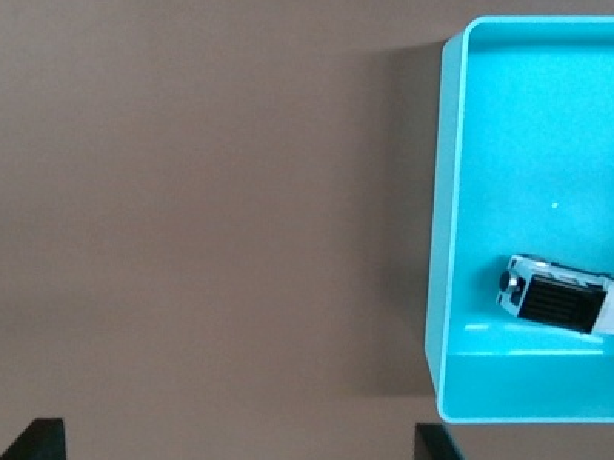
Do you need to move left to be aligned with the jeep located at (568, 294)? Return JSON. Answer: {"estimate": false}
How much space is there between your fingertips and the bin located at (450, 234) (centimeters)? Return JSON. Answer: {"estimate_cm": 32.8}
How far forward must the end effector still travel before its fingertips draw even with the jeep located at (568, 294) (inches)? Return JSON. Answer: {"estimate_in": 13.6}
